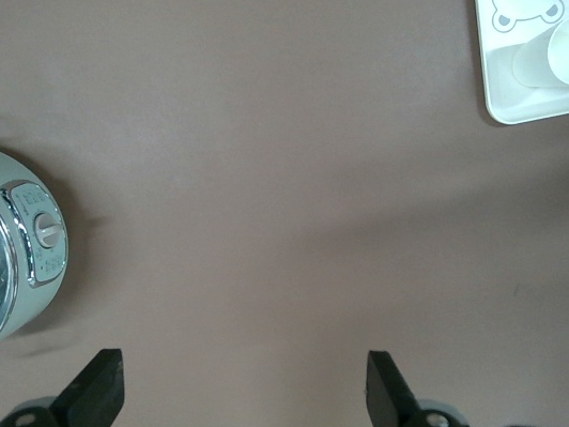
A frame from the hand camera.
1. What's the z-distance of the surface at [494, 103] from the camera (centimetres)? Roughly is fine. Tell me briefly.
About 55 cm.
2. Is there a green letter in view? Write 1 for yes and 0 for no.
0
3. Any tray in view? Write 1 for yes and 0 for no.
1
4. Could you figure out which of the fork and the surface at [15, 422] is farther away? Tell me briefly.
This photo doesn't show any fork.
